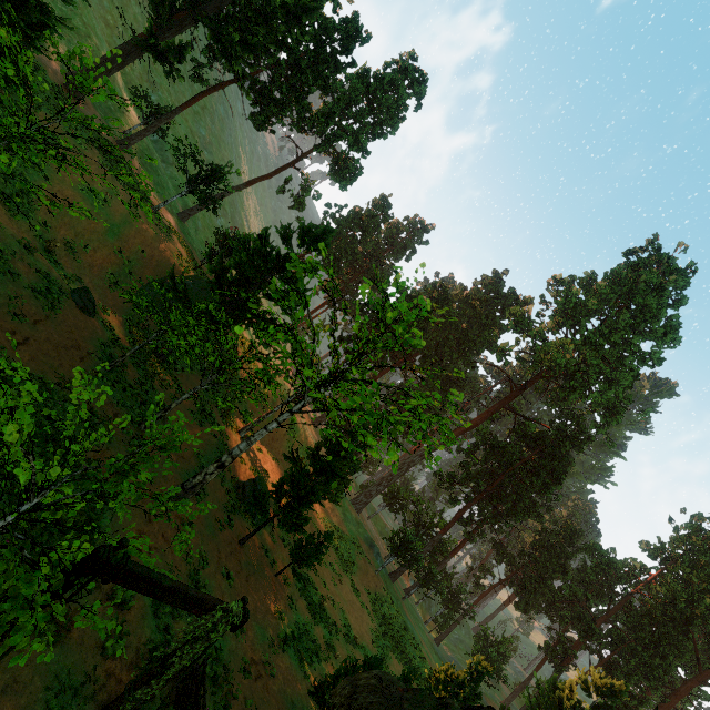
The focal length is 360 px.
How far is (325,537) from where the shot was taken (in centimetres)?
1905

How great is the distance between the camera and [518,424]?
45594mm

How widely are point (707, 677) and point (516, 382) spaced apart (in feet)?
133

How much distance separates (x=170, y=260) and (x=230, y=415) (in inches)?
500

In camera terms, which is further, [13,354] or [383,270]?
[383,270]

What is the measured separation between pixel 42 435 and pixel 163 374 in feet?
38.7

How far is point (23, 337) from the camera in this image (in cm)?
1305

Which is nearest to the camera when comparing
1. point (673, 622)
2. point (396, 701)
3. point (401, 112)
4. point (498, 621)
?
point (396, 701)

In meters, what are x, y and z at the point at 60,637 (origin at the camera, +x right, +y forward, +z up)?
(-6.33, 7.62, -6.06)

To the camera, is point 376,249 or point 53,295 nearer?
point 53,295

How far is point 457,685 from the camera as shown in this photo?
64.6 ft

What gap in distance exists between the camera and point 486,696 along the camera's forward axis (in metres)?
43.8

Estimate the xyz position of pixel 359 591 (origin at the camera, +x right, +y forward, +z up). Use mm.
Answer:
(416, 29562, -19724)

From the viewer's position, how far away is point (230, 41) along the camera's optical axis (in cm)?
2455

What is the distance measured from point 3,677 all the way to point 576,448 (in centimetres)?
4967

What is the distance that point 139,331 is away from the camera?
23.2 meters

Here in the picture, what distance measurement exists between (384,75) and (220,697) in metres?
47.5

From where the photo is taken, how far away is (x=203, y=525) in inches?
622

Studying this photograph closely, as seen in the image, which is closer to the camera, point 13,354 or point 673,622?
point 13,354

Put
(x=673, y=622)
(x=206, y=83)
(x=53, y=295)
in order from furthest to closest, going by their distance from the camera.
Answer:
(x=673, y=622) → (x=206, y=83) → (x=53, y=295)

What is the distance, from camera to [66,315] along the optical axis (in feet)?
52.4

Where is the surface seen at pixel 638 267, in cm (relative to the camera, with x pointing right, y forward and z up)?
(3598, 4506, 1105)

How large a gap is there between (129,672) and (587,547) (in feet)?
180
